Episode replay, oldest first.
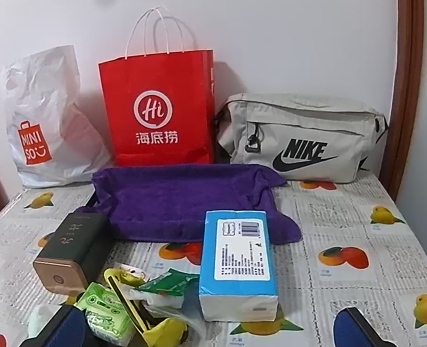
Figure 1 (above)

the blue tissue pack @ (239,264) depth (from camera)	13 inches
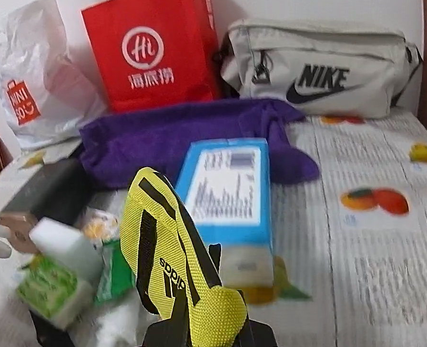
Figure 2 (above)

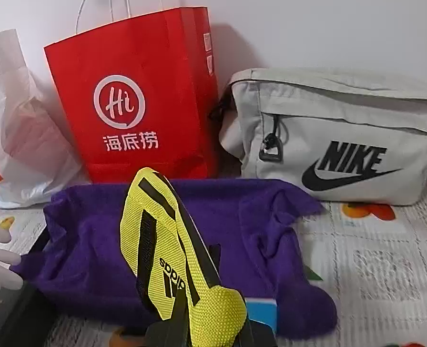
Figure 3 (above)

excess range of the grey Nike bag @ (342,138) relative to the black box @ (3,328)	6 inches
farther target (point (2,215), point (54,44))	point (2,215)
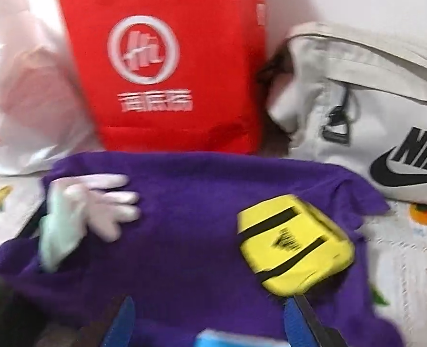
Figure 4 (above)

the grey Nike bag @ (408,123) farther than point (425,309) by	2 inches
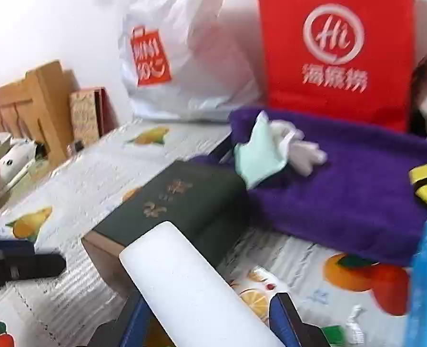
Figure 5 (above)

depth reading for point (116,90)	32 inches
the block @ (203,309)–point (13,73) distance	57 inches
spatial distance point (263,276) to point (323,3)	14 inches
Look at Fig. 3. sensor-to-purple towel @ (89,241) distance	15 inches
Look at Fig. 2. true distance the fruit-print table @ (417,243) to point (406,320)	4 inches
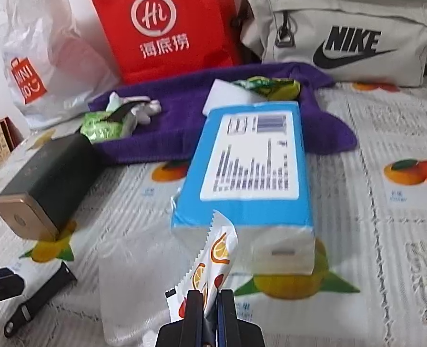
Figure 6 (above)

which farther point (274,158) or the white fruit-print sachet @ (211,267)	point (274,158)
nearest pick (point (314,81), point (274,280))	point (274,280)
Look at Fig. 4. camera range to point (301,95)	12 inches
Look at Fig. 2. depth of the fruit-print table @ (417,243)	9 inches
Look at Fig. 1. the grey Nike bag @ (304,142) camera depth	23 inches
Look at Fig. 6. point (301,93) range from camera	14 inches
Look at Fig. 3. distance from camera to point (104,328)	10 inches
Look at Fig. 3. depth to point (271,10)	16 inches
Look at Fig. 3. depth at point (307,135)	14 inches
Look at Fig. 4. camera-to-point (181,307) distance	9 inches
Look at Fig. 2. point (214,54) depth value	22 inches
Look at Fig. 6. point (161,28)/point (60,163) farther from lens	point (161,28)
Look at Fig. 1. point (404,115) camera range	26 inches
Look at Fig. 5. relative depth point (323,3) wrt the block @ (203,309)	10 inches
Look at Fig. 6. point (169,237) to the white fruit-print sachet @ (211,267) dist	6 inches
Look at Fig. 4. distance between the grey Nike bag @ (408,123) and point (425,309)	7 inches
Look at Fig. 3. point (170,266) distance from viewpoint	5 inches
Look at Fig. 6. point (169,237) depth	10 inches
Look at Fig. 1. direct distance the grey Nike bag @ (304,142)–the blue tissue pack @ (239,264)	14 inches
